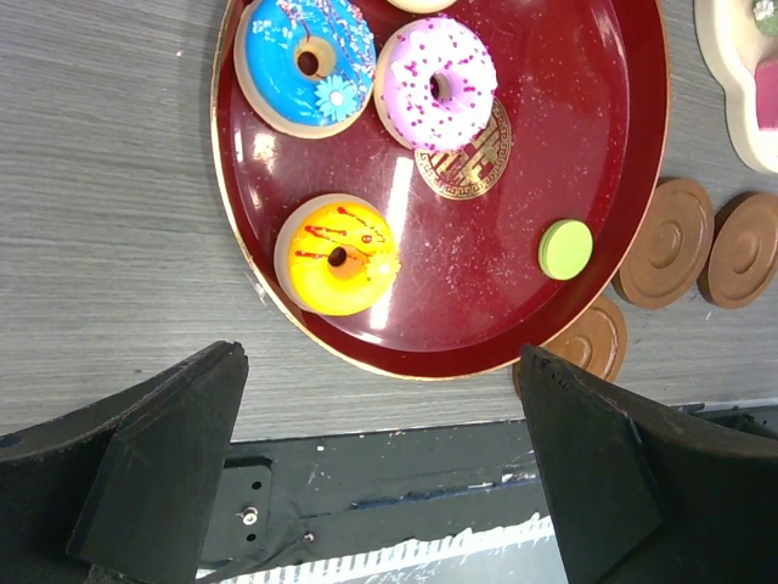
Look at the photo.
- Does the blue donut near x=317, y=100 lie on the left-hand or right-hand side of the gripper?
- left
- I'm aiming for the yellow donut near x=328, y=254: left or right from here?
- left
- After going 180 mm forward, am I still short of the blue donut near x=317, y=100?
- no
- What's the depth of the yellow donut near x=328, y=254 in this frame?
- approx. 255 mm
